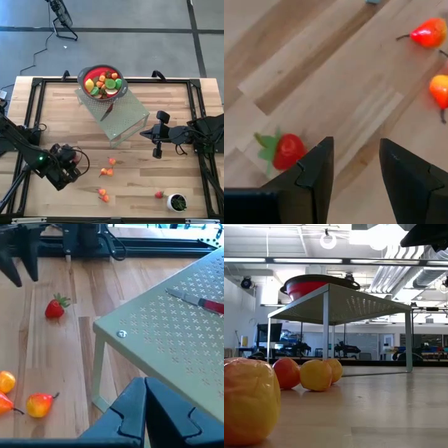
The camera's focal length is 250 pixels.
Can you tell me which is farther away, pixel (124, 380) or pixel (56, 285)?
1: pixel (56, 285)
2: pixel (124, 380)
1
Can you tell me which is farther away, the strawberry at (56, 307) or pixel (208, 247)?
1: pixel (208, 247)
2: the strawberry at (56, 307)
1
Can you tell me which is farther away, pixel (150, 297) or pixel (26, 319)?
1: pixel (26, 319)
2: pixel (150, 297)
1
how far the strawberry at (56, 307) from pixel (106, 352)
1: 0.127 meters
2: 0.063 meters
1
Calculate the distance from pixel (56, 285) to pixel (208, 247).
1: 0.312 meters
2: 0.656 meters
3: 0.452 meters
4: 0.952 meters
3
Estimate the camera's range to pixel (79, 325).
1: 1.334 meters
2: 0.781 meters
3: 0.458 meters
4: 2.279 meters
3
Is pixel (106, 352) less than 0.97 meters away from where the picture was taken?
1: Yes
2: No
1
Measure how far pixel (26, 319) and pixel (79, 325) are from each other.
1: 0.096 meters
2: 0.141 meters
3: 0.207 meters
1
